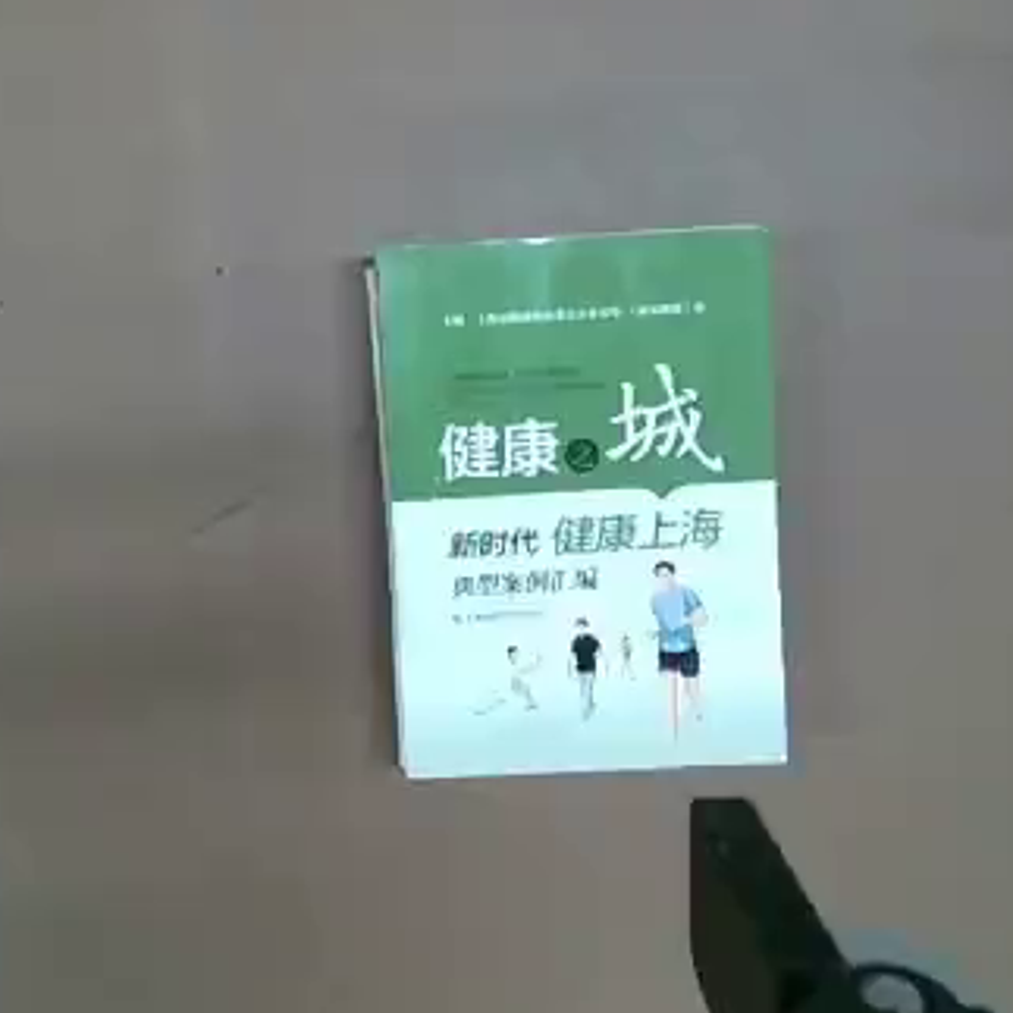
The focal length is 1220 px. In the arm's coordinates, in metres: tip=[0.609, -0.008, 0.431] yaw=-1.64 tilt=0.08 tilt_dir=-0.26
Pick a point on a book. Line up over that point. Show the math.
Book: at (575, 384)
Where the gripper would land: (381, 469)
Gap right in the image ≈ 0.087 m
Gap up in the image ≈ 0.037 m
Image right, in the arm's axes = (cos(yaw), sin(yaw)) = (cos(-1.64), sin(-1.64)) = (-0.069, -0.998)
Image up, in the arm's axes = (-sin(yaw), cos(yaw)) = (0.998, -0.069)
Move = gap right × image right + gap up × image up = 0.087 × (-0.069, -0.998) + 0.037 × (0.998, -0.069) = (0.031, -0.089) m
Goal = tip + move = (0.609, -0.008) + (0.031, -0.089) = (0.640, -0.097) m
Distance to move = √(0.031² + (-0.089)²) = 0.094 m
Lined up before the move (within 0.02 m)? 0.094 ≥ 0.02, so no
